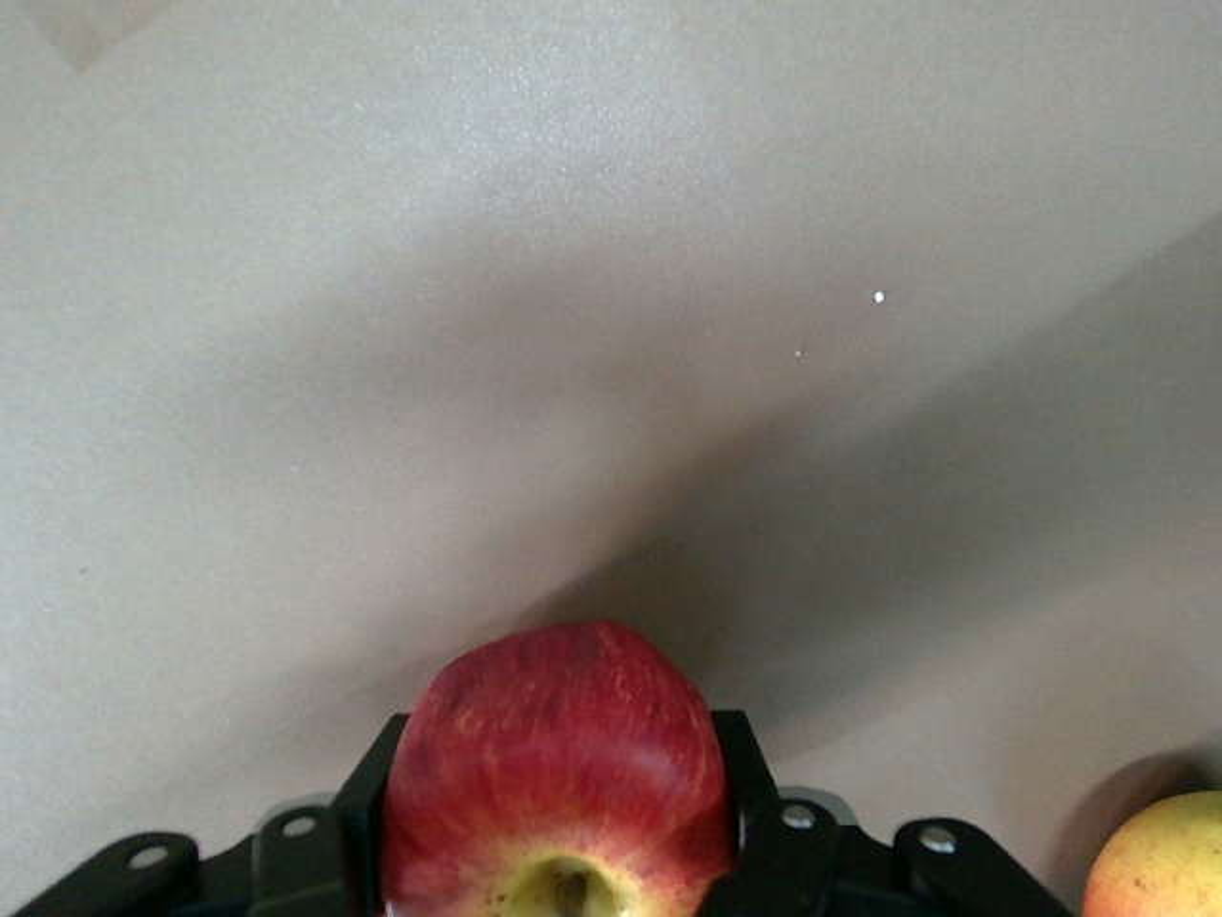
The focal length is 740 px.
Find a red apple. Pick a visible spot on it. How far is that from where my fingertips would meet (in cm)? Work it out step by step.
Where the fingertips would meet: at (570, 746), depth: about 16.4 cm
Red apple: at (554, 755), depth: about 11.9 cm
Forward = object depth - fingertip depth = 11.9 - 16.4 = -4.5 cm
Right of the fingertips: about 0.0 cm
Down from the fingertips: about -1.6 cm
Total distance = sqrt(forward^2 + right^2 + down^2) = sqrt((-4.5)^2 + 0.0^2 + (-1.6)^2) = 4.8 cm
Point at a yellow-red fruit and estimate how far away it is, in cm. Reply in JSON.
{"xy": [1158, 864], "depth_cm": 17.1}
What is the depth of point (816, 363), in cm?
15.7
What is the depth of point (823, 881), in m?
0.100
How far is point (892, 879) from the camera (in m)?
0.103
